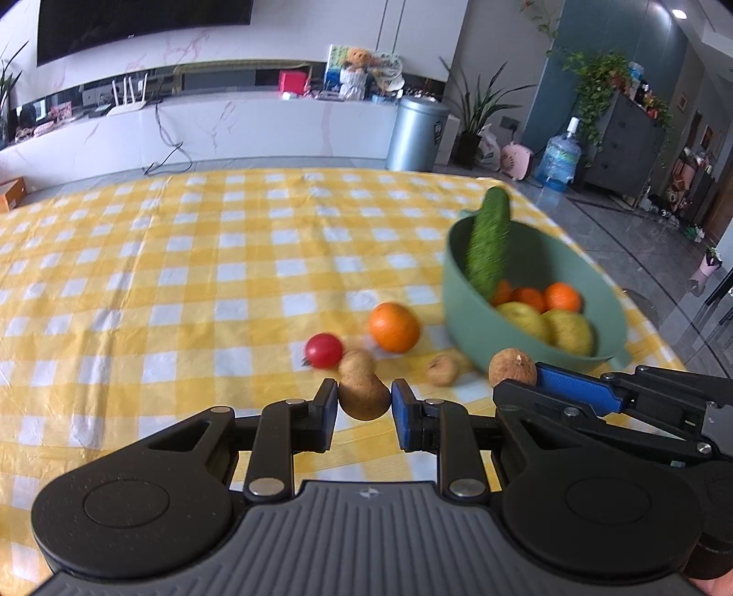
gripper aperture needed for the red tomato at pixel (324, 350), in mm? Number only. 31
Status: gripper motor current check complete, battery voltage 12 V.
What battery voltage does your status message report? The status message reports a battery voltage of 12 V.
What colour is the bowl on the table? Grey-green
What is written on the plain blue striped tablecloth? It's yellow and white checked, with no visible writing.
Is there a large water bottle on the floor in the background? Yes, a large water bottle is standing on the floor.
